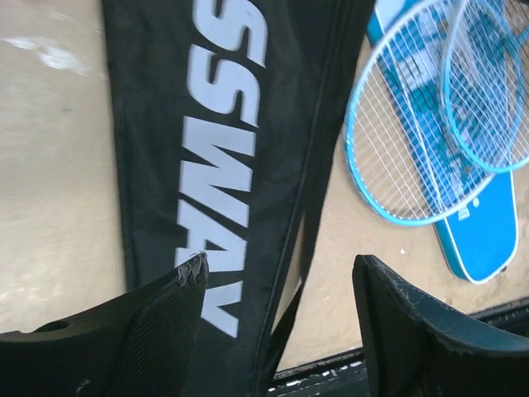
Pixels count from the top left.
### In this gripper-camera shot, is the blue cover near (478, 231) positioned within 14 cm of the fingertips, measured point to point?
nope

### Assuming the blue cover near (478, 231) stays put, should the black cover near (232, 69) be carried down or up in the picture to reach it?
down

### Looking at the picture, is the black cover near (232, 69) to the right or to the left of the fingertips?
left

### Does the black cover near (232, 69) lie closer to the camera than the blue cover near (478, 231), or farther from it?
closer

